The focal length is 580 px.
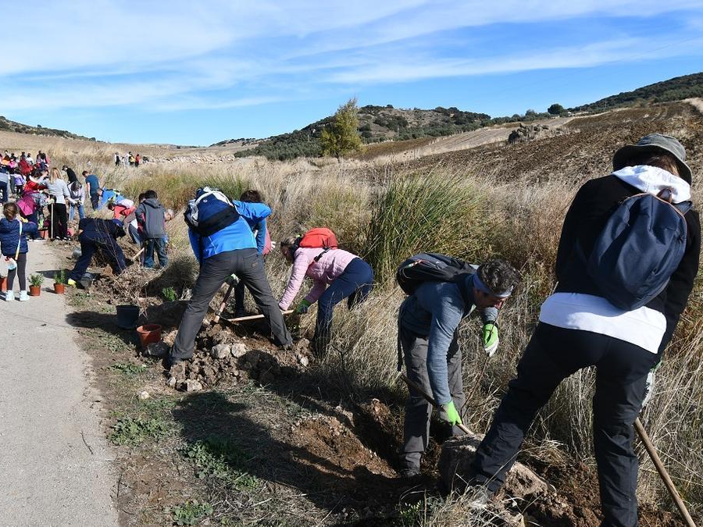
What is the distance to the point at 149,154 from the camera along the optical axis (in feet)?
201

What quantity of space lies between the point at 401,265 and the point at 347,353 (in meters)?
1.87

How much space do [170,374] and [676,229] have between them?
4525mm

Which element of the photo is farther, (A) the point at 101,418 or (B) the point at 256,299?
(B) the point at 256,299

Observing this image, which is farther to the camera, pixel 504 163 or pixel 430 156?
pixel 430 156

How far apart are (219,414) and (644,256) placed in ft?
11.5

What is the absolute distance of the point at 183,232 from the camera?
501 inches

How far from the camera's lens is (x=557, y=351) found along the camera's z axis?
2.81 metres

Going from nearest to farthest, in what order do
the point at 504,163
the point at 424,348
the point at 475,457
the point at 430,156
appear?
the point at 475,457 → the point at 424,348 → the point at 504,163 → the point at 430,156

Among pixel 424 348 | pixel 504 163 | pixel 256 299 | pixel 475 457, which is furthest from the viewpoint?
pixel 504 163

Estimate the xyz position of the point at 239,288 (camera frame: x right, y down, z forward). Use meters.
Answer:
(-1.41, 0.31, 7.23)

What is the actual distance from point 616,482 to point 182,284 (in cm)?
740

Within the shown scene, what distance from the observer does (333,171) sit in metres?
15.1

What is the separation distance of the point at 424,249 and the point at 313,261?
6.63ft

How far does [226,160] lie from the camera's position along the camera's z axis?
4158cm

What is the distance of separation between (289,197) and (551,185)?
5419mm

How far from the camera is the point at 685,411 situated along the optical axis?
14.4 ft

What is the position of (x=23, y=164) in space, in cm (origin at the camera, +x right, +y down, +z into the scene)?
(-1313, -398, 2266)

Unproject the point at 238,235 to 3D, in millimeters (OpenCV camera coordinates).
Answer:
(-1144, -284, 5819)

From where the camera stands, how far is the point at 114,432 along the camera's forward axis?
441cm

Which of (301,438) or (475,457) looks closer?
(475,457)

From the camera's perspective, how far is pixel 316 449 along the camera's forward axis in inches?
168

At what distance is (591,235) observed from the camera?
2.85 metres
